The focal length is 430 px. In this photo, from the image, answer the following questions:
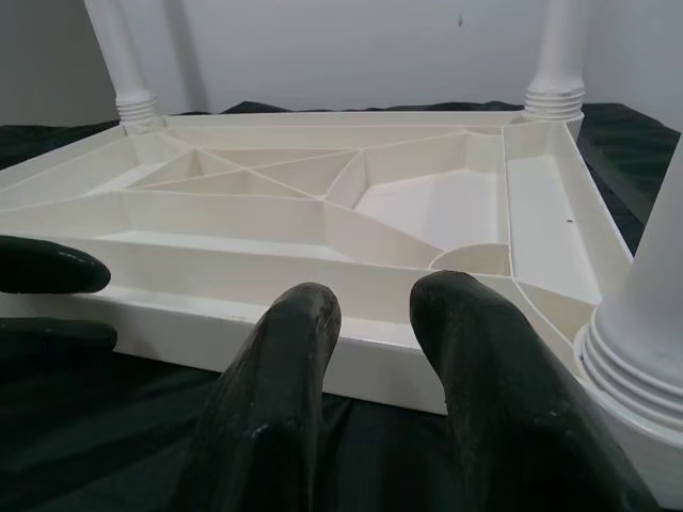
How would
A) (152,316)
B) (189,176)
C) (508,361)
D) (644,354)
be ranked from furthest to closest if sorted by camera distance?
(189,176), (152,316), (644,354), (508,361)

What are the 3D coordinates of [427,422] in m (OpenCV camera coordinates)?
(0.033, 0.067, 0.167)

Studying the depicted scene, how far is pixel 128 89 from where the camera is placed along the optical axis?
52.8 centimetres

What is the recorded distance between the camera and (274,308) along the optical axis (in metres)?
0.082

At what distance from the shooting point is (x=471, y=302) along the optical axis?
0.080 metres

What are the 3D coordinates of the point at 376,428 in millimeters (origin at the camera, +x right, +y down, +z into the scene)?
(13, 69, 166)

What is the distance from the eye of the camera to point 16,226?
286 mm

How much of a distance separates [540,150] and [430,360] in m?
0.325

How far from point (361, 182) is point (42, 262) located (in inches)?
8.36

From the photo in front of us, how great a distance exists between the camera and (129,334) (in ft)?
0.677

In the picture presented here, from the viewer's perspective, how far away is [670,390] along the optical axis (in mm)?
107

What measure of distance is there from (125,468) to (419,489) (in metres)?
0.110

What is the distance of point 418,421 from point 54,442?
149 millimetres

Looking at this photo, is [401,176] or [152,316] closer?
[152,316]

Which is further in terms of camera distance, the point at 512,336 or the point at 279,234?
the point at 279,234

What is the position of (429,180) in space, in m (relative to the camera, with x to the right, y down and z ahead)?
(0.073, -0.057, 0.356)

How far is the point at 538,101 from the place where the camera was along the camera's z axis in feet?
1.307

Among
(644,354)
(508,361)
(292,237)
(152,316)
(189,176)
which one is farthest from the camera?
(189,176)

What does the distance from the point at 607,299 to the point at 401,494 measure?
0.090 m

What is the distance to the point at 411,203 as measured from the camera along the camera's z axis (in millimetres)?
322

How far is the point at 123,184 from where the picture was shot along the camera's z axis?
0.439 meters

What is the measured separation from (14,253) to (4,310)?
0.053 metres

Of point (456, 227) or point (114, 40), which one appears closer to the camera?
point (456, 227)
